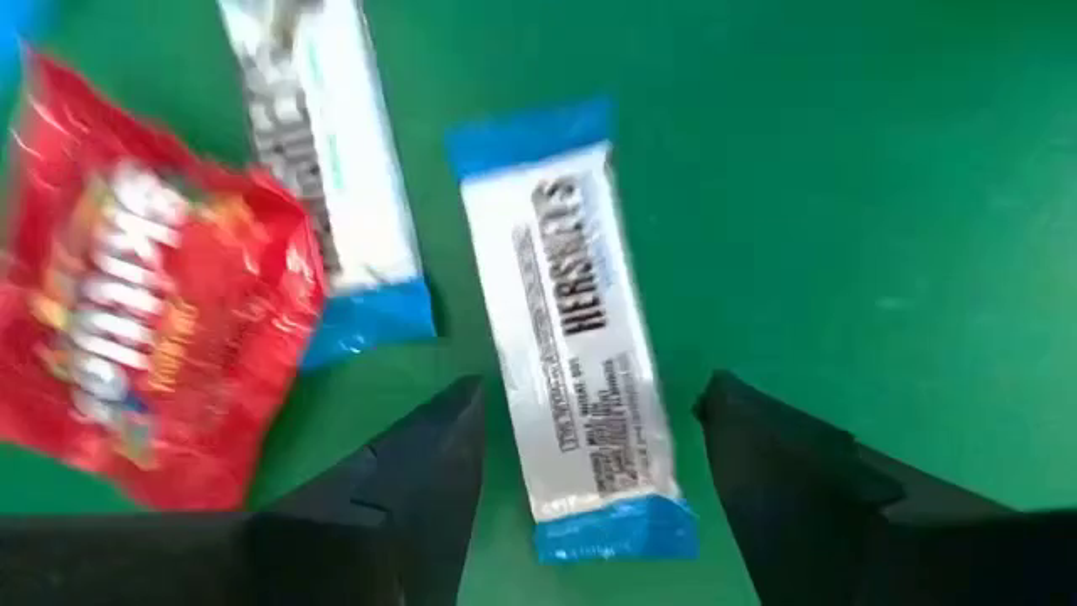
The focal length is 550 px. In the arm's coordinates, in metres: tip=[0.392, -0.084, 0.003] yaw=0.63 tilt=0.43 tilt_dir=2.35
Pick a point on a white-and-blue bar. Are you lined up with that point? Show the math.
White-and-blue bar: pixel (576, 374)
Where the gripper would land: (599, 393)
Gap right in the image ≈ -0.006 m
Gap up in the image ≈ 0.004 m
Image right, in the arm's axes = (cos(yaw), sin(yaw)) = (cos(0.63), sin(0.63)) = (0.808, 0.589)
Image up, in the arm's axes = (-sin(yaw), cos(yaw)) = (-0.589, 0.808)
Move = gap right × image right + gap up × image up = -0.006 × (0.808, 0.589) + 0.004 × (-0.589, 0.808) = (-0.007, 0.000) m
New position = tip + move = (0.392, -0.084) + (-0.007, 0.000) = (0.385, -0.084) m
Distance to move = √((-0.007)² + 0.000²) = 0.007 m
Lined up (within 0.02 m)? 0.007 < 0.02, so yes
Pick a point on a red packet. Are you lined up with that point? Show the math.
Red packet: pixel (143, 329)
Where the gripper would land: (599, 393)
Gap right in the image ≈ -0.090 m
Gap up in the image ≈ 0.012 m
Image right, in the arm's axes = (cos(yaw), sin(yaw)) = (cos(0.63), sin(0.63)) = (0.808, 0.589)
Image up, in the arm's axes = (-sin(yaw), cos(yaw)) = (-0.589, 0.808)
Move = gap right × image right + gap up × image up = -0.090 × (0.808, 0.589) + 0.012 × (-0.589, 0.808) = (-0.080, -0.043) m
New position = tip + move = (0.392, -0.084) + (-0.080, -0.043) = (0.312, -0.127) m
Distance to move = √((-0.080)² + (-0.043)²) = 0.091 m
Lined up (within 0.02 m)? 0.091 ≥ 0.02, so no
